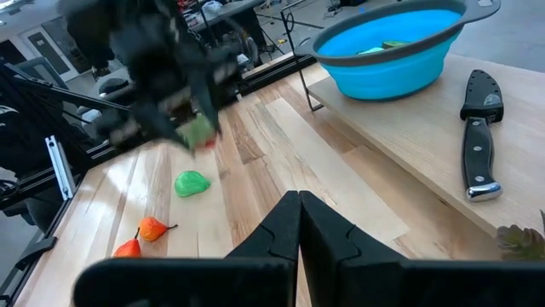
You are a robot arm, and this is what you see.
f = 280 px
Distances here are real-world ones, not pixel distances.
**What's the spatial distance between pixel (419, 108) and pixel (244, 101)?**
42.2 cm

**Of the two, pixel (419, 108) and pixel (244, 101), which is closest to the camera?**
pixel (419, 108)

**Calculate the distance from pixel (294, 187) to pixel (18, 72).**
61.0 cm

